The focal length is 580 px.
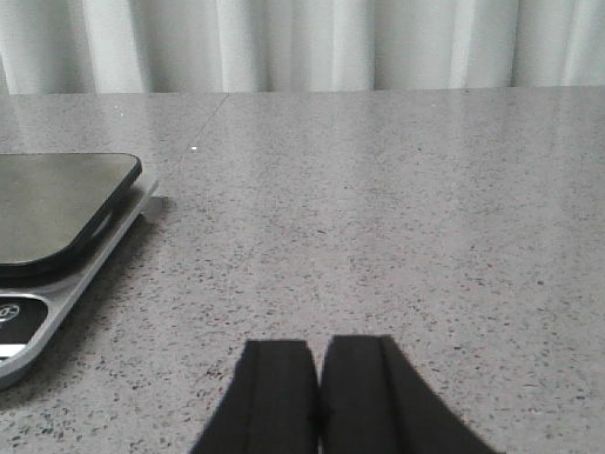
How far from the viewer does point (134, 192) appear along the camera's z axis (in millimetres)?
361

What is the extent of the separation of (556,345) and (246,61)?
0.53 meters

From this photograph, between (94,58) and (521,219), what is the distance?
0.55 m

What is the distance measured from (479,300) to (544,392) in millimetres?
64

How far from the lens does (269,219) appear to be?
0.37 meters

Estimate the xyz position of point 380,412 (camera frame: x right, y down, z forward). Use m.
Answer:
(0.011, 0.027, 0.085)

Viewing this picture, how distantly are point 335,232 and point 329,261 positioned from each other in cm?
3.6

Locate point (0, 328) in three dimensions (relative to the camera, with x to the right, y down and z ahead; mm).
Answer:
(-123, 42, 239)

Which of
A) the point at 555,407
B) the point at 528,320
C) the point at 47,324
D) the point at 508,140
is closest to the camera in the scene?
the point at 555,407

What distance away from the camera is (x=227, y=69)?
0.69 m

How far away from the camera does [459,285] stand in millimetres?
297

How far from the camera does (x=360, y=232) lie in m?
0.35

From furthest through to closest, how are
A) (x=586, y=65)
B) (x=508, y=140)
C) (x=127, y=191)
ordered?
(x=586, y=65) → (x=508, y=140) → (x=127, y=191)

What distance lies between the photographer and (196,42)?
2.298ft

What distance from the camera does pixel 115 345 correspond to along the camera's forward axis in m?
0.26

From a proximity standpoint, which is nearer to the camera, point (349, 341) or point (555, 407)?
point (349, 341)

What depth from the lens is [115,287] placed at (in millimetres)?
305

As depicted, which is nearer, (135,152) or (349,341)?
(349,341)

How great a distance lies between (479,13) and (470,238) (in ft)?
1.30

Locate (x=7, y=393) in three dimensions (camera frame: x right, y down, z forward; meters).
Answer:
(-0.119, 0.067, 0.237)

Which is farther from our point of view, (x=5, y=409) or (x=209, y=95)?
(x=209, y=95)

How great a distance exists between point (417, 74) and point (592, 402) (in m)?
0.54

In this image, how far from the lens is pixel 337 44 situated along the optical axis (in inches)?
26.19
